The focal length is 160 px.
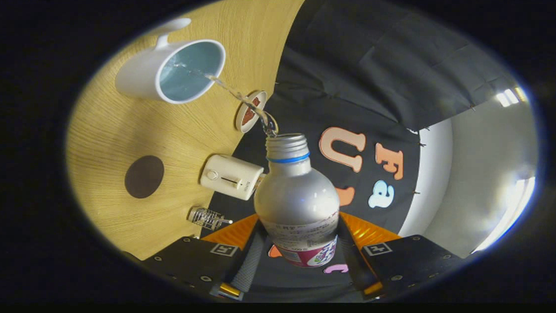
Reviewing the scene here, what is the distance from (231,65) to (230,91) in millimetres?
77

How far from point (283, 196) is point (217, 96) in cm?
36.0

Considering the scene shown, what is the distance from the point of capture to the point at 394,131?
97.8 cm

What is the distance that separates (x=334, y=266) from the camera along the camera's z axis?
2.496 feet

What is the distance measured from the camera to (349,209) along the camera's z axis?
0.856m

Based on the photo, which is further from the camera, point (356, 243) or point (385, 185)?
point (385, 185)

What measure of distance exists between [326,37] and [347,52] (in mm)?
143

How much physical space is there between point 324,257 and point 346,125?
0.991 meters

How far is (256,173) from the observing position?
52.0cm

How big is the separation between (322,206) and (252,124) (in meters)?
0.632

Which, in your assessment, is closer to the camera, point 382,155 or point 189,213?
point 189,213

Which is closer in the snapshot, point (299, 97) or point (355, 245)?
point (355, 245)

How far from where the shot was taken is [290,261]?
125mm

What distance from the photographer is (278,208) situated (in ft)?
0.332

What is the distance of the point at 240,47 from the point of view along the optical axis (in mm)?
307

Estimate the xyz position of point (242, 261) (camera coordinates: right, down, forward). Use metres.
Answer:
(-0.022, 0.067, 0.072)

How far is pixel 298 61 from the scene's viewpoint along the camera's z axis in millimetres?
764

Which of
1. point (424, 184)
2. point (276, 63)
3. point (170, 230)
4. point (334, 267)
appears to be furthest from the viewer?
point (424, 184)

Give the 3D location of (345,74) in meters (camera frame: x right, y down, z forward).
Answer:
(0.366, -0.544, 0.759)

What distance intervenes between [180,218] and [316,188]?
475 millimetres

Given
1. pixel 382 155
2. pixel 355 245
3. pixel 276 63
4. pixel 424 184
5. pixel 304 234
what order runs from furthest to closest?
1. pixel 424 184
2. pixel 382 155
3. pixel 276 63
4. pixel 304 234
5. pixel 355 245

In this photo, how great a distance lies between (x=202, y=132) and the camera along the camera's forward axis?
0.374 m

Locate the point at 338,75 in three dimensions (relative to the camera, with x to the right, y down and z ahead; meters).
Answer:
(0.334, -0.539, 0.783)
